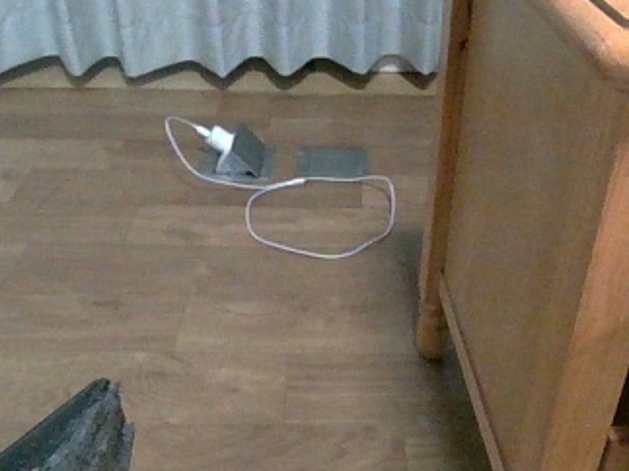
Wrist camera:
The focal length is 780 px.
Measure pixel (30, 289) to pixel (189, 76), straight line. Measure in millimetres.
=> 816 millimetres
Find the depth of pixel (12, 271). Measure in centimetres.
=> 110.3 centimetres
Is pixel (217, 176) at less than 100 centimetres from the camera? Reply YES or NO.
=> NO
